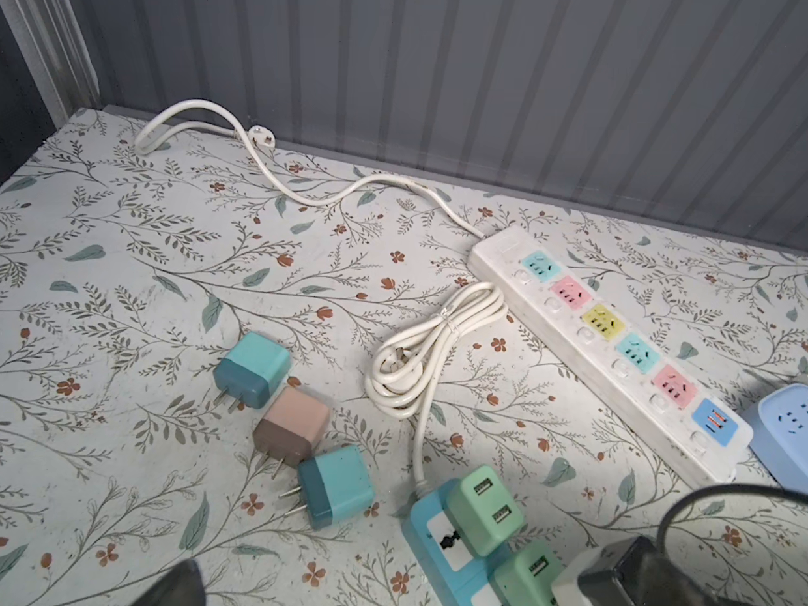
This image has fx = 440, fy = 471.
Suppose a radar at the camera lens pinged once. Would the echo off the plug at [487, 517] arrive before the echo off the white power strip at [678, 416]?
Yes.
Suppose each object is pasted where the other one was. Is the plug now to the right or left of the white power strip?
Right.
If this photo were printed on thin paper and held up to a light, would the white power strip look to the left or right of the pale blue rounded-square socket block at [253, 367] when seen from the back?
Left.
If you stood behind the lens, would the pale blue rounded-square socket block at [253, 367] be on your right compared to the plug?
No.
Suppose scene points in front of the lens get negative z values. Which object's z is the maximum of the two, the white power strip or the plug?
The plug.
Placing ten identical items end to end, which would make the shorter row: ten of the white power strip or the plug?
The plug.
